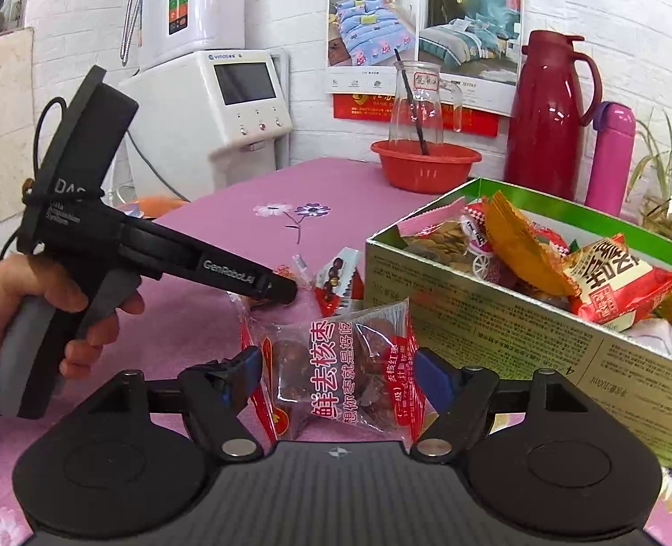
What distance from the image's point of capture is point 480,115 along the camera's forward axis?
52.4 cm

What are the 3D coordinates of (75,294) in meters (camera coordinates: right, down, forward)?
(-0.132, 0.011, 0.129)

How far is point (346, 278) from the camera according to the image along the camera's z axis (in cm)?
21.0

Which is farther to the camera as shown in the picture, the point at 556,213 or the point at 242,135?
the point at 242,135

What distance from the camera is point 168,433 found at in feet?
0.18

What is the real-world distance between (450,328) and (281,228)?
0.26 meters

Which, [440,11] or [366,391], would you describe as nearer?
[366,391]

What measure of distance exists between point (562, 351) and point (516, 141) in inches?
17.53

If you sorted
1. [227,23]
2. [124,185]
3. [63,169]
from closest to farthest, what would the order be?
[63,169]
[227,23]
[124,185]

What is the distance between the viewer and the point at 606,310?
0.434ft

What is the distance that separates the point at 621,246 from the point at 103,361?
0.35 m

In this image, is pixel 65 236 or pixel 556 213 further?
pixel 556 213

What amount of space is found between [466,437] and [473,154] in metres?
0.54

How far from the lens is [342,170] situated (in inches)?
24.68

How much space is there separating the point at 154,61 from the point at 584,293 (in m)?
0.91

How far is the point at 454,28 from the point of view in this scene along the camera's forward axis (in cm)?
45.9

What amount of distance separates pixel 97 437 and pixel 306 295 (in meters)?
0.20

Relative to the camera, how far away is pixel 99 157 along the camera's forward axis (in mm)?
114

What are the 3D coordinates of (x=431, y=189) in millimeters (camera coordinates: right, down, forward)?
(146, -128, 483)

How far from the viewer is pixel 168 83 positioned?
0.57 m

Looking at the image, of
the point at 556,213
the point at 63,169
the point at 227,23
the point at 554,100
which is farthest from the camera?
the point at 227,23

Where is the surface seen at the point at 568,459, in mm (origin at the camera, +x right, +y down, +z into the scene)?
(44, 35, 44)

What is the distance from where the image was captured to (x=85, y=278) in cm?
13.9
